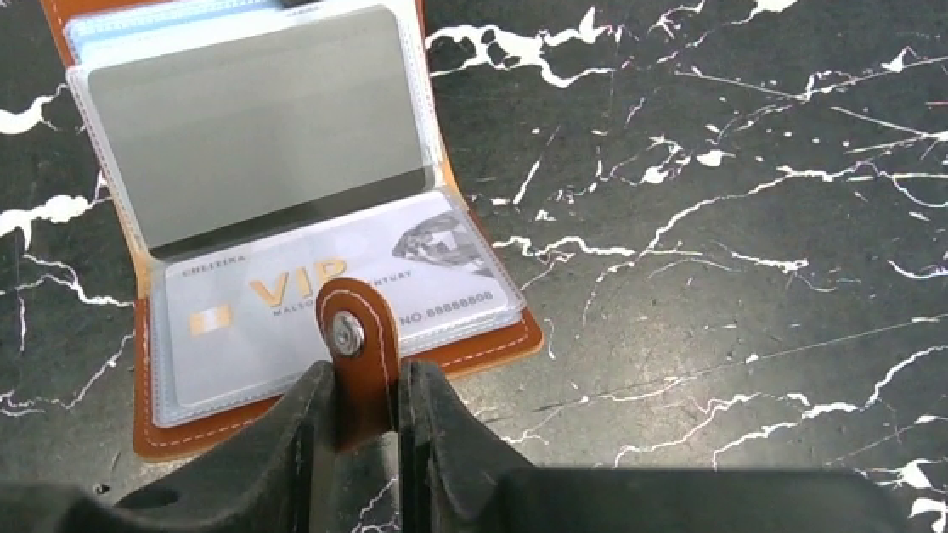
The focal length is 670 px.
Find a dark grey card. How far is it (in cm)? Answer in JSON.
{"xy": [243, 138], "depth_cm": 18.9}
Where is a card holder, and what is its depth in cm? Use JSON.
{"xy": [116, 9], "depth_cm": 16.8}
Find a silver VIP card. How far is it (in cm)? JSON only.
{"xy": [243, 336], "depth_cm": 17.2}
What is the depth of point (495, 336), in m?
0.17
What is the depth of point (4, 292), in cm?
20.4
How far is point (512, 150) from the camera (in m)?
0.22
